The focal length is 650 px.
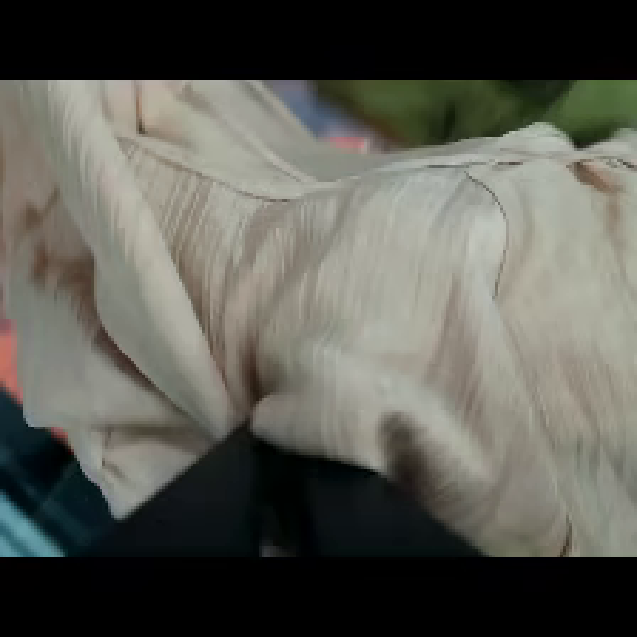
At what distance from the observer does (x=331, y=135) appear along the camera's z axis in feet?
1.915

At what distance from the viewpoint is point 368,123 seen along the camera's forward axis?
0.582 m

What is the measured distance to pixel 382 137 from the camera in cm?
57.4

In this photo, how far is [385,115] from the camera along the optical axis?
57.8 centimetres
